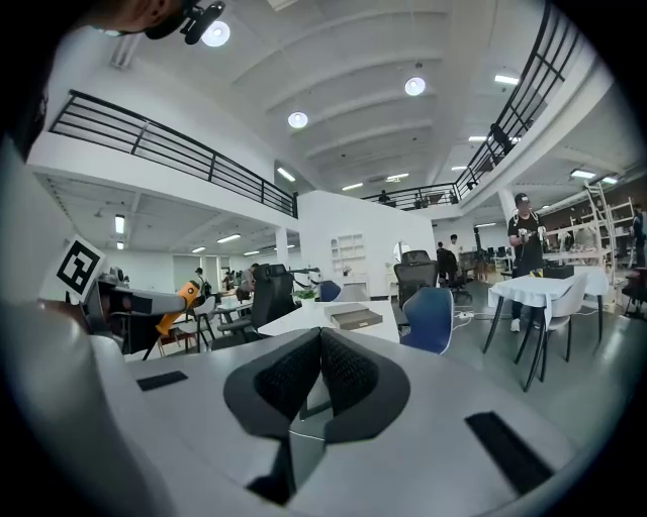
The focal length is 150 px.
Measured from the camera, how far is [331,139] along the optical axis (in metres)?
5.20

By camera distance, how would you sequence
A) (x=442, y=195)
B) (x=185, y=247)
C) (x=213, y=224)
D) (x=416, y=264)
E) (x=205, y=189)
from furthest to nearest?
(x=185, y=247) → (x=442, y=195) → (x=213, y=224) → (x=205, y=189) → (x=416, y=264)

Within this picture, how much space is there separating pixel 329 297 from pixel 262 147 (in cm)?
470.2

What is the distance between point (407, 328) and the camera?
2.00m

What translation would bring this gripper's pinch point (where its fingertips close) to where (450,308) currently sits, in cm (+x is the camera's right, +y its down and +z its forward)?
(84.2, 29.3, 70.0)

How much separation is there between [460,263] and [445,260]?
10.324 feet

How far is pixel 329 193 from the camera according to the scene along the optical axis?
4.63 m

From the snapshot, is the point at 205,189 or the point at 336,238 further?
the point at 336,238

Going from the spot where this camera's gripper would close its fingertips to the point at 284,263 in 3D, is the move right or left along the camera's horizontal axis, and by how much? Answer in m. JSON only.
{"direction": "left", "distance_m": 1.084}

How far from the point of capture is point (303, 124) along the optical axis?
3.33 metres

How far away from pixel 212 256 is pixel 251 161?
543.0 cm

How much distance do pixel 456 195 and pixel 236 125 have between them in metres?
7.40

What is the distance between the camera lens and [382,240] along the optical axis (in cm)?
392.5

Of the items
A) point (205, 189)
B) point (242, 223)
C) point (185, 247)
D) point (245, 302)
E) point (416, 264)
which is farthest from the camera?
point (185, 247)

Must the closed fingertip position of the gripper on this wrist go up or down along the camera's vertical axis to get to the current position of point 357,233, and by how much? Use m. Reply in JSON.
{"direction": "up", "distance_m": 0.679}

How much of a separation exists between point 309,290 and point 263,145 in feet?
16.35

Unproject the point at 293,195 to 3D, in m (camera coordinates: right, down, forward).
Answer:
(-1.085, -2.208, 5.271)

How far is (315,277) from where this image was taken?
13.948 feet

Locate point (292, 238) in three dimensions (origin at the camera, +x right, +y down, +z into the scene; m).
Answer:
(-1.245, -0.696, 6.046)

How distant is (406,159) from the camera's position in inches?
236.57

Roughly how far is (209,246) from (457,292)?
8568 mm

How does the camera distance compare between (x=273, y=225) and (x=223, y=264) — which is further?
(x=223, y=264)

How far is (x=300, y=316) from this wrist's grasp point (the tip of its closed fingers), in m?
0.96

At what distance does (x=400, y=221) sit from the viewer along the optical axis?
3.80 m

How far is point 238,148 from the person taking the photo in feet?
10.41

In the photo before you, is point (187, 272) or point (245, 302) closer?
point (245, 302)

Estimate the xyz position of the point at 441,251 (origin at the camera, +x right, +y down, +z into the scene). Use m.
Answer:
(2.640, -0.092, 2.930)
